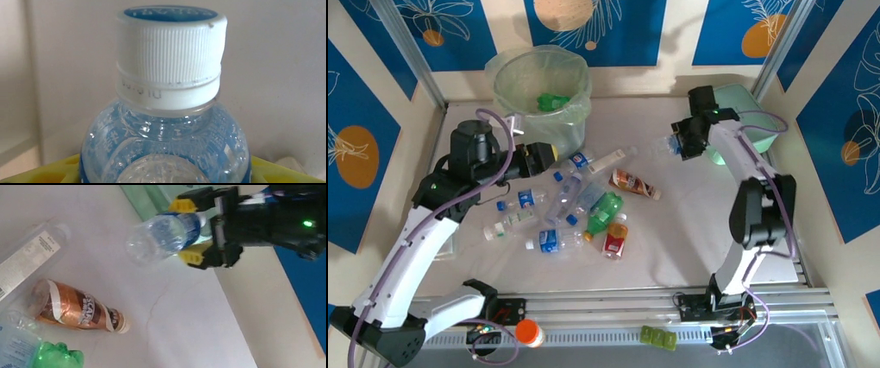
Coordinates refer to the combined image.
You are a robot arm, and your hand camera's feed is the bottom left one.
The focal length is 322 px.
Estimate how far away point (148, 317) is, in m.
0.589
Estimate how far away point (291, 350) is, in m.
0.760
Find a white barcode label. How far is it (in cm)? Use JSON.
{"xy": [23, 257], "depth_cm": 40.9}
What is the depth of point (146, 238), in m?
0.454
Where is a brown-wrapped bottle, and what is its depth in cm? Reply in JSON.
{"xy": [81, 311], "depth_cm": 43.2}
